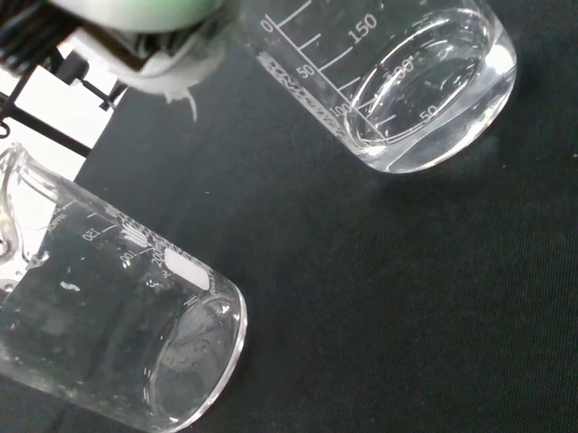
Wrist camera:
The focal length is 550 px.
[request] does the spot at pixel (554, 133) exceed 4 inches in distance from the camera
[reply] Yep
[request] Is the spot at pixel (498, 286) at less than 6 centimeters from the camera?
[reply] Nope
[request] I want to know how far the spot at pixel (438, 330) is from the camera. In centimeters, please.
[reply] The spot at pixel (438, 330) sits about 14.7 centimeters away.
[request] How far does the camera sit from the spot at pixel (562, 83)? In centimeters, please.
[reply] That's 16.4 centimeters.
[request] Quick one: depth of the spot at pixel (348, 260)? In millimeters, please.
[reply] Depth: 187 millimeters.
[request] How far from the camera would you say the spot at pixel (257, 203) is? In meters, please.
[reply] 0.253 meters or so.
